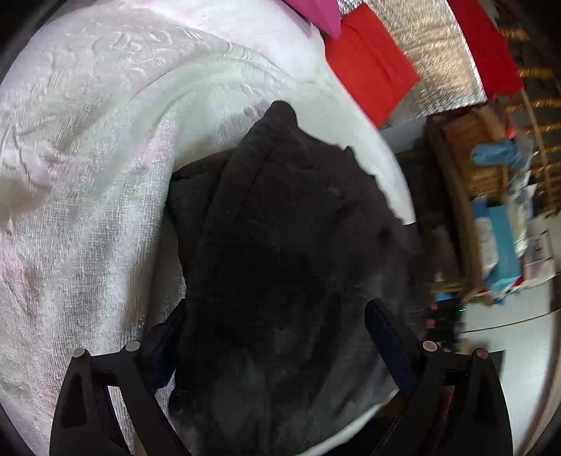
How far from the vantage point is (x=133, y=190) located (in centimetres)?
10.2

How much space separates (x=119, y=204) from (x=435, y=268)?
1052mm

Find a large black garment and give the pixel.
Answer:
(281, 228)

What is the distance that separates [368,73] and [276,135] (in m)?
0.630

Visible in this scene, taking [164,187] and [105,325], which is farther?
[164,187]

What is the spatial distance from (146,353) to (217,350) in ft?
0.141

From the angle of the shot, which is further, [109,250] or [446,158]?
[446,158]

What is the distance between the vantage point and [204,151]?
0.151 m

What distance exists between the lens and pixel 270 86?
0.765ft

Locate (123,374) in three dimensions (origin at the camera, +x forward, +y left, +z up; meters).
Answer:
(0.048, 0.052, -0.045)

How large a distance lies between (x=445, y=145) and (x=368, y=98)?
0.441 meters

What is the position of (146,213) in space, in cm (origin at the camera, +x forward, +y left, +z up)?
(10.5, 7.6, 1.6)

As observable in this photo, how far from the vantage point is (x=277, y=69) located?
0.862ft

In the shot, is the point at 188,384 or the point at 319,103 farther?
the point at 319,103

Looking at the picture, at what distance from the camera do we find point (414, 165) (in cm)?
99.1

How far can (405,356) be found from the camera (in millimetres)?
65

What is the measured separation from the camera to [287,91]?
0.263 meters

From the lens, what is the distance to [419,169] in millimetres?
976
